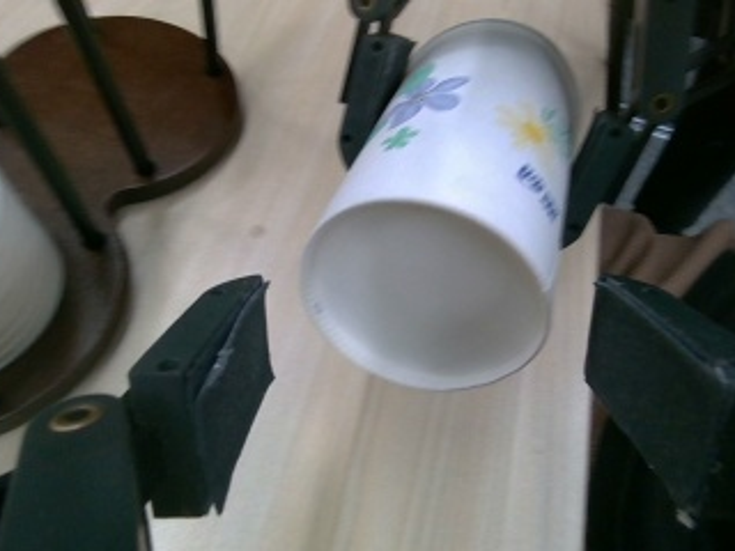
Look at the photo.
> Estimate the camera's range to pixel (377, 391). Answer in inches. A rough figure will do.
7
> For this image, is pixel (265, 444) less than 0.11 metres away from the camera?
nope
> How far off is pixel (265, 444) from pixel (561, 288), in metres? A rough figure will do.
0.14
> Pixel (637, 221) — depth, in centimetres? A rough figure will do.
33
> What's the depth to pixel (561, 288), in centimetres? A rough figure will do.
22
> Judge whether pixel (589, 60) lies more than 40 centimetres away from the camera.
nope
